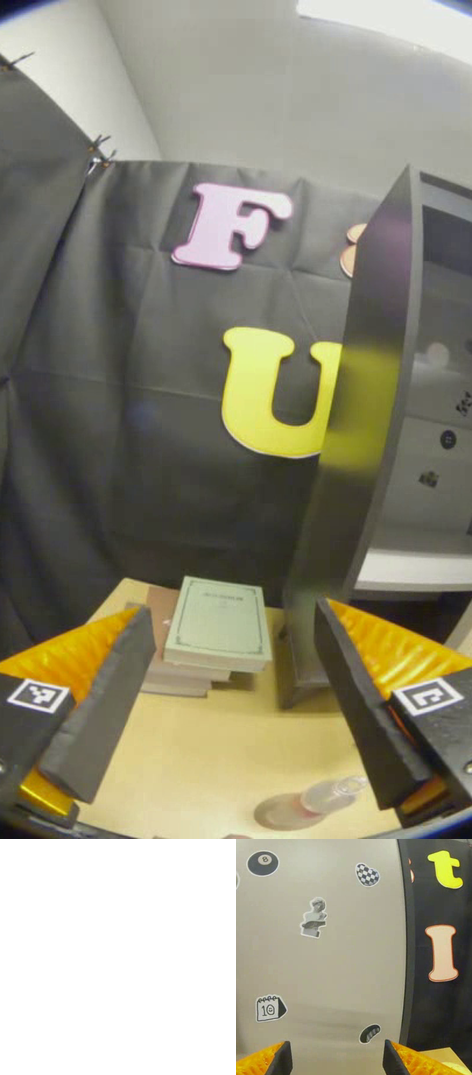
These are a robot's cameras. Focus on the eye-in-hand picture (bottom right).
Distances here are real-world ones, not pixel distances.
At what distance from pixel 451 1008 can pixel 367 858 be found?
0.361 meters

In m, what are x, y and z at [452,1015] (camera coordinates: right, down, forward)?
(0.210, 0.134, 0.355)

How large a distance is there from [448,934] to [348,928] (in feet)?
0.984

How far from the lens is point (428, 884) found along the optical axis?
0.349 meters

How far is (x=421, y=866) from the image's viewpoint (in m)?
0.349

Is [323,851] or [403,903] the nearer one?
[323,851]

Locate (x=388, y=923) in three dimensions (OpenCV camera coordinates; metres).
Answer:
(0.024, -0.026, 0.130)

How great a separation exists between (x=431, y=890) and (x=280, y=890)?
0.339 meters

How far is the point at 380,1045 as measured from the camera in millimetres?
145

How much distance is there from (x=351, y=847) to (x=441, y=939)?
0.969 ft

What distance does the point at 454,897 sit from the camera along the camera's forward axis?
35.0cm

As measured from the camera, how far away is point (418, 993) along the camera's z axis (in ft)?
1.146

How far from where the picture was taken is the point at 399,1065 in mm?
97

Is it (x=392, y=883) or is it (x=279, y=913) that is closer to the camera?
(x=279, y=913)

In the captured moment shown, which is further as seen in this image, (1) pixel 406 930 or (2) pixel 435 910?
(2) pixel 435 910

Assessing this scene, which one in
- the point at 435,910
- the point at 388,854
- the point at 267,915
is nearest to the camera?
the point at 267,915

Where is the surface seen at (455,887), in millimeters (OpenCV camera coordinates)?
(217, -167, 350)

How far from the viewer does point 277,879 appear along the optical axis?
0.096 meters

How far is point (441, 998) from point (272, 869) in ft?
1.220

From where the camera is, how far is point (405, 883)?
131 mm

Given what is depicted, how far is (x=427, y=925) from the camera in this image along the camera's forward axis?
0.348 meters

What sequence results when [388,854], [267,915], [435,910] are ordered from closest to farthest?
[267,915], [388,854], [435,910]

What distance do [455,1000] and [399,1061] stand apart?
1.023 feet
